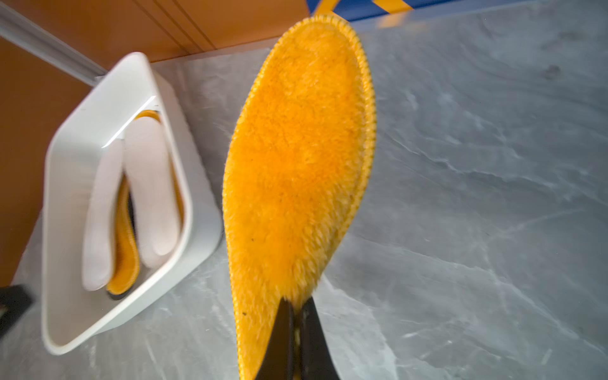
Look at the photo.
Camera distance of the orange-yellow insole @ [296, 157]?
A. 7 centimeters
B. 5 centimeters
C. 3 centimeters
D. 11 centimeters
D.
Compute the depth of the white storage box @ [65, 157] in camera coordinates.
A. 73 centimeters
B. 38 centimeters
C. 140 centimeters
B.
Give the depth of pixel [147, 130] relative to the camera.
A. 19 centimeters
B. 34 centimeters
C. 11 centimeters
B.
Pixel [216, 235] and pixel [267, 170]: which one is nearer to the camera?
A. pixel [267, 170]
B. pixel [216, 235]
A.
